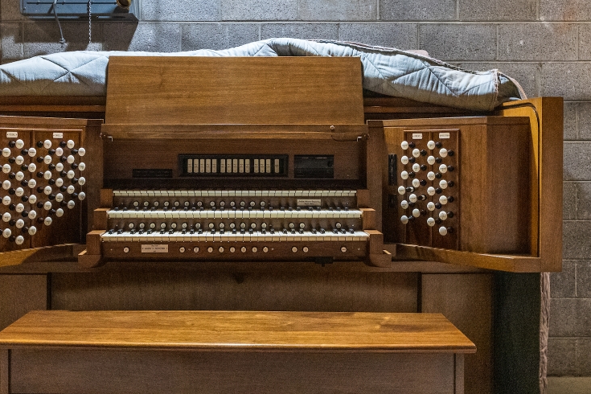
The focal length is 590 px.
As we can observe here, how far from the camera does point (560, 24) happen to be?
3.51m

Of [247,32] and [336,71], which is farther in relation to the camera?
[247,32]

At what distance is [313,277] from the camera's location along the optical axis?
2.37 meters

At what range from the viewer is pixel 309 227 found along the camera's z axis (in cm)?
221

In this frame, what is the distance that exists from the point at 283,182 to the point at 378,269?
500 millimetres

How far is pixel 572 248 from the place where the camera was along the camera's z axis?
3.54 m

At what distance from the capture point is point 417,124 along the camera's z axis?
7.59 ft

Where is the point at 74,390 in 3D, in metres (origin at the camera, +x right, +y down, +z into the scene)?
(-0.69, 0.60, 1.78)

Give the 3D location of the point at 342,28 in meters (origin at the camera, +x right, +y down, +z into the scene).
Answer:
(0.26, -0.95, 3.40)

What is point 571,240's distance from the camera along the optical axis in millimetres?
3540

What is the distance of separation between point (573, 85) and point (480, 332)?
5.87ft

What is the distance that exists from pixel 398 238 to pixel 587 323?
181 centimetres

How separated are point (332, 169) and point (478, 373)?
984mm

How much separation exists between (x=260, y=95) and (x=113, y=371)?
117 centimetres

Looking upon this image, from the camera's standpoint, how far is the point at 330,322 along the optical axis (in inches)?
79.9

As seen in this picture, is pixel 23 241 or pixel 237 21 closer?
pixel 23 241

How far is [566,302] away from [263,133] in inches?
88.8

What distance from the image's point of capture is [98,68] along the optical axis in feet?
7.55

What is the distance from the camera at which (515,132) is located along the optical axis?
2.21m

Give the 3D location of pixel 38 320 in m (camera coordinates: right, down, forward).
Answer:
(-0.88, 0.42, 1.94)

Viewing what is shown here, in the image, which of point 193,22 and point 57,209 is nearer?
point 57,209
